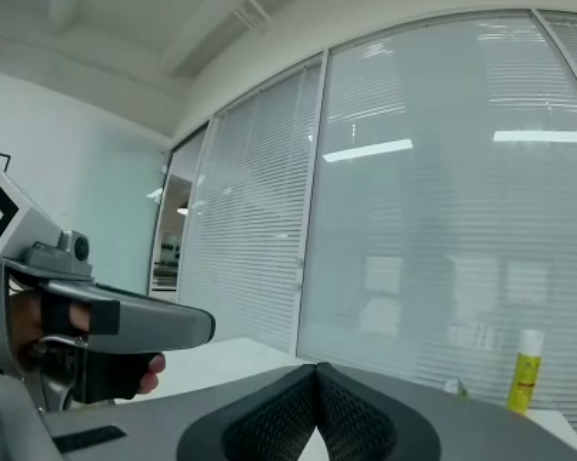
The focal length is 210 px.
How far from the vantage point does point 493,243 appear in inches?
17.30

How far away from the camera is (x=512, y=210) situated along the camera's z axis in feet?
1.37

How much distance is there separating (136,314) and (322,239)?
0.74 m

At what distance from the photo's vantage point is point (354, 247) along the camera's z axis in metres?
0.72

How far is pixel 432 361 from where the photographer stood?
1.549 ft

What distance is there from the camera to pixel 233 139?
142.0 cm

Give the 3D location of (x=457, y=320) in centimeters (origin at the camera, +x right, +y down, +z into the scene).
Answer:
(47.1, 24.8, 45.9)

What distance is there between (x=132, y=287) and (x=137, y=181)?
1044 millimetres

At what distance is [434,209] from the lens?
57.0cm

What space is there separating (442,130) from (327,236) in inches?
22.00

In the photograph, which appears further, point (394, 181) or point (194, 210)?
point (194, 210)

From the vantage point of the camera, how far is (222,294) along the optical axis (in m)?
1.13

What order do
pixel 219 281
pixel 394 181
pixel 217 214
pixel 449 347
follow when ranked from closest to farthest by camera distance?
pixel 449 347, pixel 394 181, pixel 219 281, pixel 217 214

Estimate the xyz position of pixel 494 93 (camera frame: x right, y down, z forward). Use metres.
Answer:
(0.681, -0.509, 0.485)

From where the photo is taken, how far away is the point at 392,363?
54.6cm

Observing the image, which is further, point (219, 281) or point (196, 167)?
point (196, 167)

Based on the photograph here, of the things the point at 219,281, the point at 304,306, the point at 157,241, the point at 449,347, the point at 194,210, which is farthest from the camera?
the point at 157,241

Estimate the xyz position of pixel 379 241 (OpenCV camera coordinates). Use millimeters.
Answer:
(297, 34, 667)

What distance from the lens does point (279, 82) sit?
1.28 meters

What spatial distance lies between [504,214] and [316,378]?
0.69 m

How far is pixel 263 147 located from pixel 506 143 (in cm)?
109.1

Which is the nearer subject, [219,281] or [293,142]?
[293,142]

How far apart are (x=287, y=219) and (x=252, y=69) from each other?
4.483 feet
